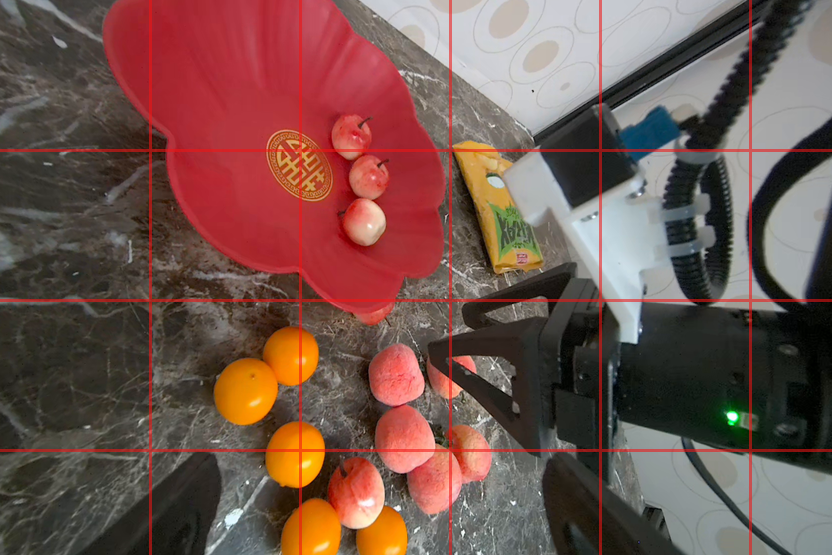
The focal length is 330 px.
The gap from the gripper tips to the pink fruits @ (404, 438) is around 141 millimetres.
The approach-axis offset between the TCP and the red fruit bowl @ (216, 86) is 209 millimetres.
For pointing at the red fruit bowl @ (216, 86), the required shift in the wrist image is up.
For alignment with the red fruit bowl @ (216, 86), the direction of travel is left.
